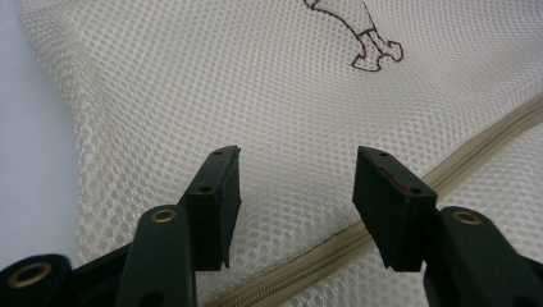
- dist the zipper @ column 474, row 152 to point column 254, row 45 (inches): 5.5
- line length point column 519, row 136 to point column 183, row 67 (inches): 7.7
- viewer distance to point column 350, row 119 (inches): 6.4
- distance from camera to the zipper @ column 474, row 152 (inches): 5.7
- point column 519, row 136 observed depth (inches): 6.2
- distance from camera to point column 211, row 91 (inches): 6.3
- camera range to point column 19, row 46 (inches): 6.6
